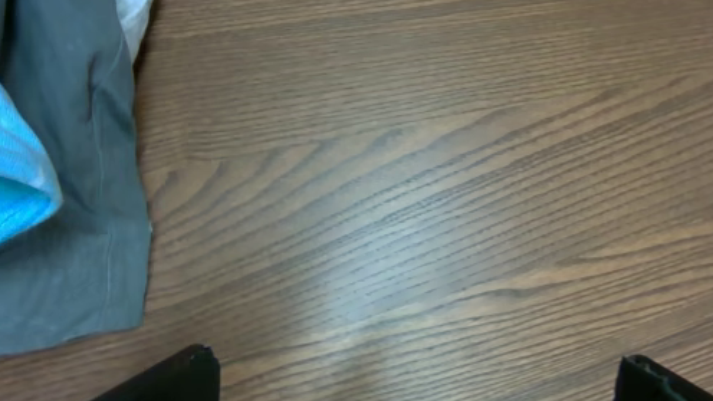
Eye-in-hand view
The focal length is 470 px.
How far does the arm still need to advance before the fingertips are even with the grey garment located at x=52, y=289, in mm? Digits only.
103
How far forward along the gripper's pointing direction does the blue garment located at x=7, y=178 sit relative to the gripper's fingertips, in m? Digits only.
0.074
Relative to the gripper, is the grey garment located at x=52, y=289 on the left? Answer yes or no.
Yes
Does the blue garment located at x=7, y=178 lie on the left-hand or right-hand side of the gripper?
left
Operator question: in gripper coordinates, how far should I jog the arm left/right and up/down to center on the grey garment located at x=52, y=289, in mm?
left by 168 / down by 55
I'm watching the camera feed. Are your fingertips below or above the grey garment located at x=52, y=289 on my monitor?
Below
